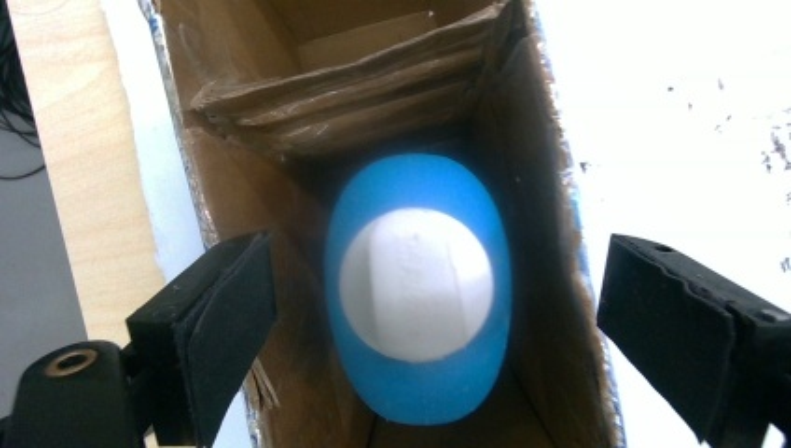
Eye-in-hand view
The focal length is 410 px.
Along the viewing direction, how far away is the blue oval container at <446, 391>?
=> 11.1cm
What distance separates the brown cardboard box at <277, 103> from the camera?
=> 13.9cm
